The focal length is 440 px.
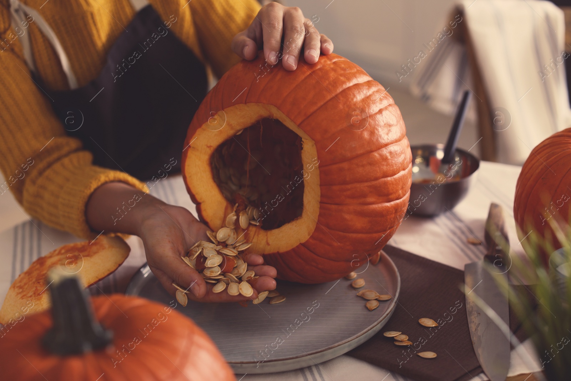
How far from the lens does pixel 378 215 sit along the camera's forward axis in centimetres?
64

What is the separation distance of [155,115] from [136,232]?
0.54 meters

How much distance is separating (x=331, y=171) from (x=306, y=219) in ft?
0.31

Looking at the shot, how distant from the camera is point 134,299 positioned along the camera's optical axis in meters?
0.40

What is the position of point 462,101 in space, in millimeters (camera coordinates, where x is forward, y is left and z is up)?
(1041, -414, 207)

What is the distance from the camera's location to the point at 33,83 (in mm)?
1007

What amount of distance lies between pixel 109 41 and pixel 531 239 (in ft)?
3.24

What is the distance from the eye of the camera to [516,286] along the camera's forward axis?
0.67 metres

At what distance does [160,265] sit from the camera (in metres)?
0.65

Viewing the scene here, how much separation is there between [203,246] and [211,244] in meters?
0.02

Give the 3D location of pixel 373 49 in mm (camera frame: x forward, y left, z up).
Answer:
(3881, -768, 1234)

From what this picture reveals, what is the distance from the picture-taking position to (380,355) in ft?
1.88

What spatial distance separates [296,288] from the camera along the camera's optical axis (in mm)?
721

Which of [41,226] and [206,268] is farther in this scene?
[41,226]

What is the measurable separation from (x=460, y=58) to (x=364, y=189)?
123 centimetres

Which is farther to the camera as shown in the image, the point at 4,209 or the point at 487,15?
the point at 4,209

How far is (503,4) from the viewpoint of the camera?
1582mm

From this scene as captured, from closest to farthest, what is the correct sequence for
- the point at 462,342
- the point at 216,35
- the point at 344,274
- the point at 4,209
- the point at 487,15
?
the point at 462,342, the point at 344,274, the point at 216,35, the point at 487,15, the point at 4,209

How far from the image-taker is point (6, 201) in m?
2.40

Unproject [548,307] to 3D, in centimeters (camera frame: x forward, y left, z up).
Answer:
(44, -26, -12)

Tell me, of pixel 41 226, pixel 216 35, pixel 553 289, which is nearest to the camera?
pixel 553 289

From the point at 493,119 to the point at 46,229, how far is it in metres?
1.38

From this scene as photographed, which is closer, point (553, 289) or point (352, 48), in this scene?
point (553, 289)
